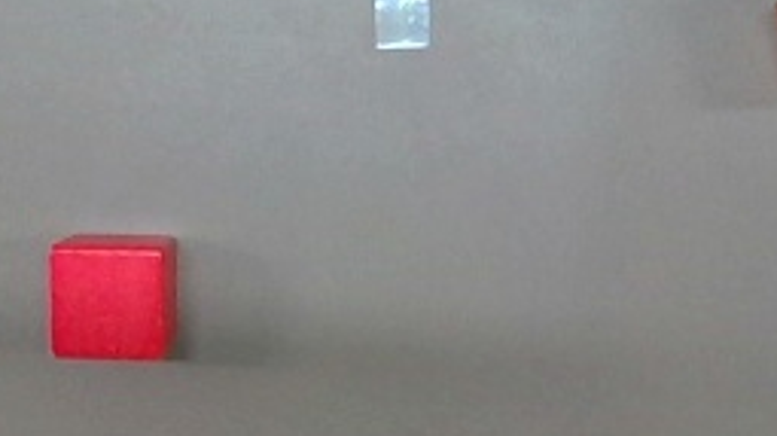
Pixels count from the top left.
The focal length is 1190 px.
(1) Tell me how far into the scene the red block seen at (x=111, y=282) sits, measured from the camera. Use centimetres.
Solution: The depth is 50.1 cm.
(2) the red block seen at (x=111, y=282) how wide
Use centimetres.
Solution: Approximately 5.3 cm.
